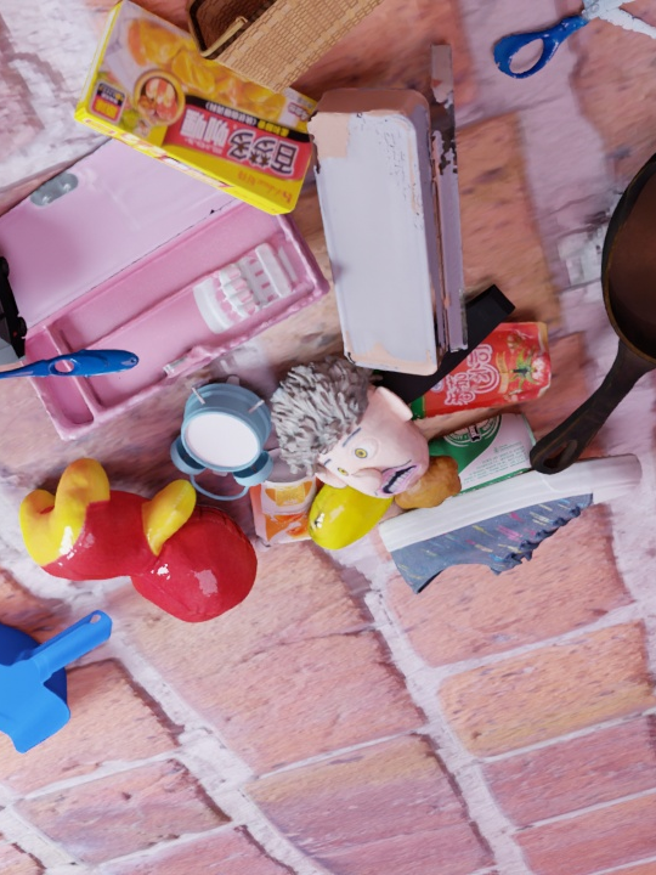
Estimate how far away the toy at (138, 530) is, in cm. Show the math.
Opposite edges: (23, 498), (255, 578)
Physical span ≈ 21.3 cm
Apparent span = √((255 - 23)² + (578 - 498)²) = 245 px
Focal length ≈ 1110 px
Depth = focal length · physical span / apparent span = 1110 · 21.3 / 245 = 96.5 cm
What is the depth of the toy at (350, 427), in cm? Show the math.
Opposite edges: (277, 439), (427, 439)
Physical span ≈ 12.0 cm
Apparent span = 427 - 277 = 150 px
Depth = focal length · physical span / apparent span = 1110 · 12.0 / 150 = 88.8 cm
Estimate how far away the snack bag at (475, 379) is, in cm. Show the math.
Opposite edges: (408, 404), (551, 382)
Physical span ≈ 11.7 cm
Apparent span = √((551 - 408)² + (404 - 382)²) = 145 px
Depth = focal length · physical span / apparent span = 1110 · 11.7 / 145 = 89.6 cm
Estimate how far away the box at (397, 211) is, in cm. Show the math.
Opposite edges: (379, 88), (395, 371)
Physical span ≈ 19.4 cm
Apparent span = √((395 - 379)² + (371 - 88)²) = 283 px
Depth = focal length · physical span / apparent span = 1110 · 19.4 / 283 = 76.1 cm
